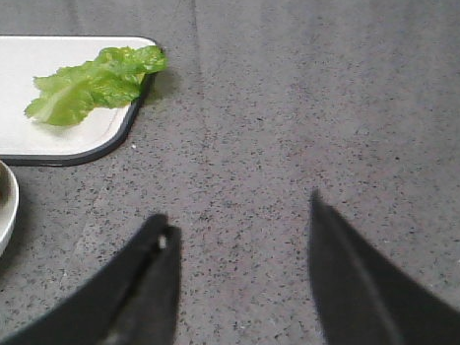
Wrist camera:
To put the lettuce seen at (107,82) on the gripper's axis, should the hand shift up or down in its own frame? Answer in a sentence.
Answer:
Move the gripper down.
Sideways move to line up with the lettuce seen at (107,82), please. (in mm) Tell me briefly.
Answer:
Around 129 millimetres to the left.
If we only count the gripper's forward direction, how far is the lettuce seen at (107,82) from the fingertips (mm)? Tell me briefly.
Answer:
Something like 361 millimetres.
